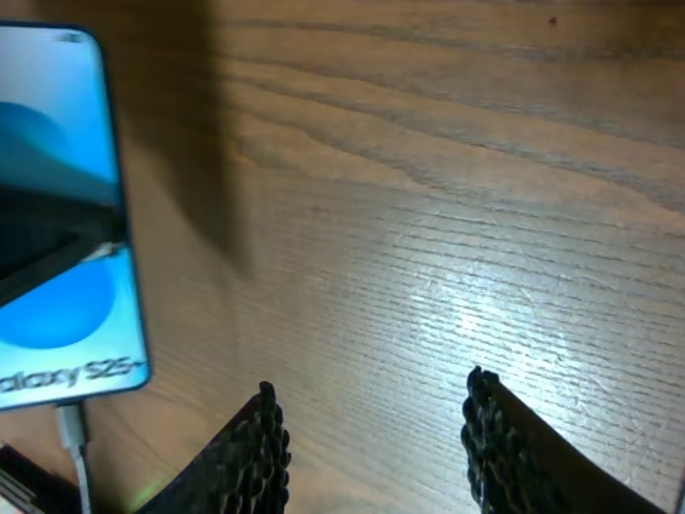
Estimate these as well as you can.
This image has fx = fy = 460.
> Point the gripper at the phone: going by the camera picture, up or down?
Up.
> Does the end effector need a leftward or rightward shift to align with the phone?
Left.
> Would moving the gripper 67 millimetres in its pointing direction leave it still before the phone?
Yes.
